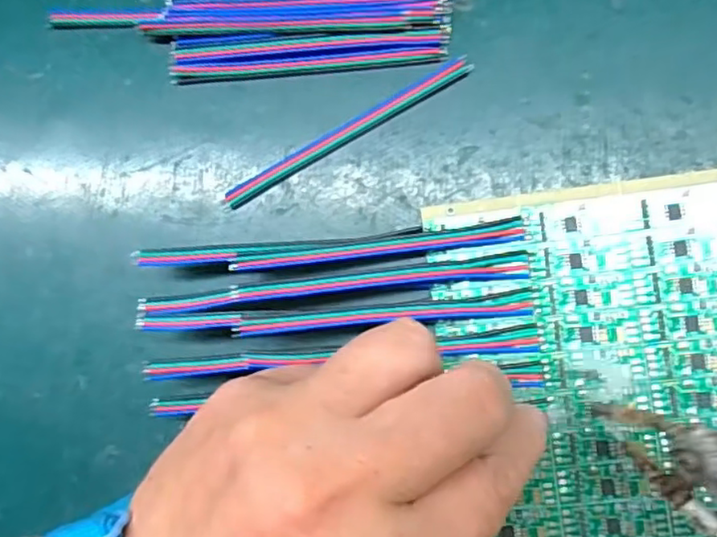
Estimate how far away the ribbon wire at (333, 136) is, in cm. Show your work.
Endpoints: (225, 203), (469, 63)
True size ≈ 9.9 cm
Size in the image = √((469 - 225)² + (203 - 63)²) = 281 px
Focal length ≈ 640 px
Depth = focal length × true size / size in the image = 640 × 9.9 / 281 = 22.5 cm
